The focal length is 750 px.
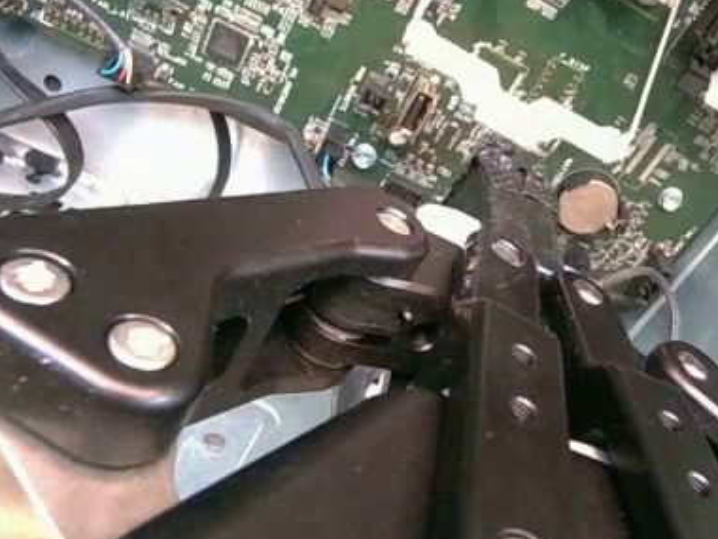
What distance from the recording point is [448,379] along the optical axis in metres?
0.09

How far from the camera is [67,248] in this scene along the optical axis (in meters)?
0.08

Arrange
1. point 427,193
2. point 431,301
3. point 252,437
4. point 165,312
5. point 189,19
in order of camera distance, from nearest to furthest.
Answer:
point 165,312 → point 431,301 → point 252,437 → point 189,19 → point 427,193

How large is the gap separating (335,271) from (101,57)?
175 millimetres

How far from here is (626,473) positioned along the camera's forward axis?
8.5 cm

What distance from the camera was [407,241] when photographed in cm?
11.4

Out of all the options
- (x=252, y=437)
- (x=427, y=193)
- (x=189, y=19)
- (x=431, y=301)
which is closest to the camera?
(x=431, y=301)

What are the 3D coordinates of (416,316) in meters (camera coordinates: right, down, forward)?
(0.009, 0.007, 0.117)

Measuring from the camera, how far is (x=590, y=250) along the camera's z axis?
251 millimetres

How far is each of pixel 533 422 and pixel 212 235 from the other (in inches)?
1.69

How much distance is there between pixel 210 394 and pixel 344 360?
2.5cm

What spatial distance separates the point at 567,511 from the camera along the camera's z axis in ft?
0.23

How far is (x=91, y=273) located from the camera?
77 mm

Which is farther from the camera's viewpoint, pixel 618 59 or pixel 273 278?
pixel 618 59

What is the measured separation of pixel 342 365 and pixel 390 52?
133 mm

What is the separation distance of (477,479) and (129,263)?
4.1 centimetres

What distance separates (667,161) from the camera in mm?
228

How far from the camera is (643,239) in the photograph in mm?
245

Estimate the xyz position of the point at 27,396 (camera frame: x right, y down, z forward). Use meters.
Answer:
(-0.028, 0.011, 0.069)

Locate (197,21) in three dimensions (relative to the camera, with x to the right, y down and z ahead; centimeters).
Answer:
(-4.7, -7.3, 22.4)

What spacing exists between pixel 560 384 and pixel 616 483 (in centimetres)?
1.3

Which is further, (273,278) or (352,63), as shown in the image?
(352,63)

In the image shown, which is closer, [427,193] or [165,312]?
[165,312]
